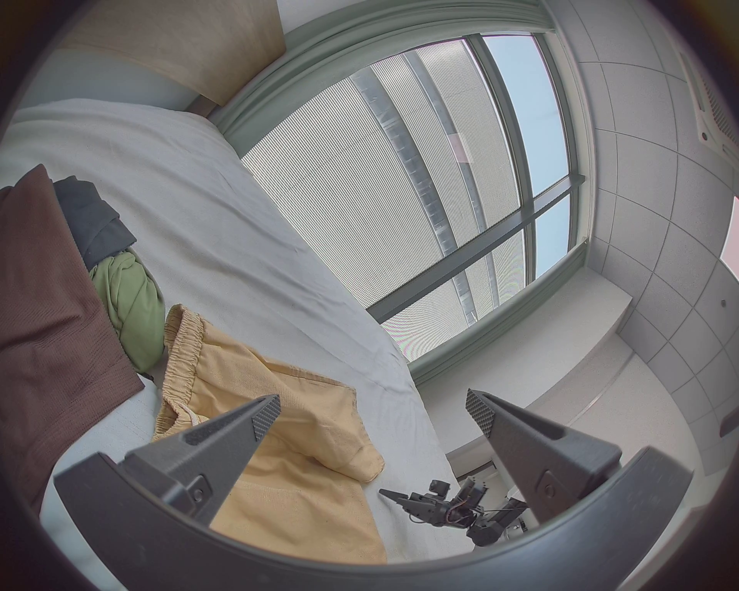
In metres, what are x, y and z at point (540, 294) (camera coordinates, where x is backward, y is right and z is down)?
(-1.776, 1.879, -0.017)

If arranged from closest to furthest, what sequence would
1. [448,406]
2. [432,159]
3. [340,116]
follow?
[340,116], [432,159], [448,406]

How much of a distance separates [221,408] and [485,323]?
204.8 cm

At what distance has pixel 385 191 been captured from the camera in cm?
112.2

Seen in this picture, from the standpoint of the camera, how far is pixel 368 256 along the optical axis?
53.02 inches

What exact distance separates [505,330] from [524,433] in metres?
2.380

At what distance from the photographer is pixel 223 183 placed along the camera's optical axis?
1.565 ft

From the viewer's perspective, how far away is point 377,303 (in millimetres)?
1595

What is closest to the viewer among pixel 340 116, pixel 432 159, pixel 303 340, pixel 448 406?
pixel 303 340

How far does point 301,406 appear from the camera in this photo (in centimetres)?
22.4

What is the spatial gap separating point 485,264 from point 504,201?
1.832 ft

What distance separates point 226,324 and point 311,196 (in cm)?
96.3

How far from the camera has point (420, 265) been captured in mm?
1504

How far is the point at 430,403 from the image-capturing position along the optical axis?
1891mm

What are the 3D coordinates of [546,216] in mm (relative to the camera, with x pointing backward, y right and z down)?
(-1466, 1733, -780)

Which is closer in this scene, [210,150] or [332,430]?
[332,430]

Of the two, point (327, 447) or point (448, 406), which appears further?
point (448, 406)

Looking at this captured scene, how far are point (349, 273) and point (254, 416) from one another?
1.330 meters

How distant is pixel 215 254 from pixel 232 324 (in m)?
0.151

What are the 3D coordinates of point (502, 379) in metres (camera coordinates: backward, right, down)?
(-1.688, 1.343, 0.845)

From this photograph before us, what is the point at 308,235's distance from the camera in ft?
3.761

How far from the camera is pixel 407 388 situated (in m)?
1.116

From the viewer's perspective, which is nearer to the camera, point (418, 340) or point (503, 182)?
point (503, 182)
